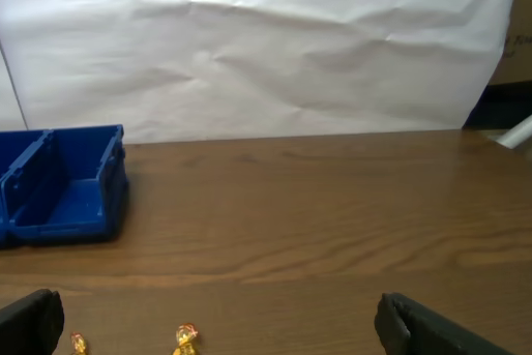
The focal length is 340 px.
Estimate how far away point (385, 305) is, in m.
0.10
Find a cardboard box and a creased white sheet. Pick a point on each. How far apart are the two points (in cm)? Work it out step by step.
Cardboard box: at (530, 41), depth ≈ 59.8 cm
Creased white sheet: at (245, 62), depth ≈ 55.0 cm
Gap across the image ≈ 51.1 cm
Depth gap = 59.8 - 55.0 = 4.8 cm
Straight-line distance = √(gap across the image² + depth gap²) = √(51.1² + 4.8²) = 51.3 cm
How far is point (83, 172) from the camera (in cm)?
48.9
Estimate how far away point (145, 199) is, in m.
0.45
